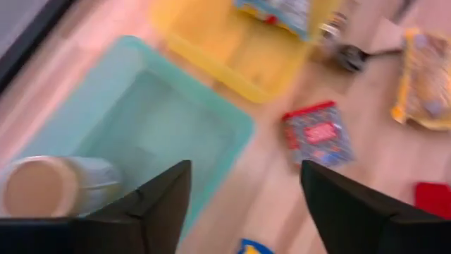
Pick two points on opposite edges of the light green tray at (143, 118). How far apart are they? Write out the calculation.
Actual span ≈ 22.9 cm
Edge pixels: (72, 95), (213, 193)
Span in pixels = √((213 − 72)² + (193 − 95)²) = 172 px
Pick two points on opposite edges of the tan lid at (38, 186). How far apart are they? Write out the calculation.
Actual span ≈ 5.6 cm
Edge pixels: (4, 186), (78, 186)
Span in pixels = 78 − 4 = 74 px
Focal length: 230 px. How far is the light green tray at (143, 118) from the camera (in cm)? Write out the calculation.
Depth = focal length × actual span / span in pixels = 230 × 22.9 / 172 = 30.6 cm
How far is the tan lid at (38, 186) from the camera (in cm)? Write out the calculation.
Depth = focal length × actual span / span in pixels = 230 × 5.6 / 74 = 17.4 cm
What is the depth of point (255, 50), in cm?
33.3
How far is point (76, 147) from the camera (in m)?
0.292
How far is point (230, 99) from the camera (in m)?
0.321
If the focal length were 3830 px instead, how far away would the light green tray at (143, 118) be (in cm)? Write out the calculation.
Depth = focal length × actual span / span in pixels = 3830 × 22.9 / 172 = 509.9 cm
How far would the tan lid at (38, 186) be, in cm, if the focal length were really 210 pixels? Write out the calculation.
Depth = focal length × actual span / span in pixels = 210 × 5.6 / 74 = 15.9 cm
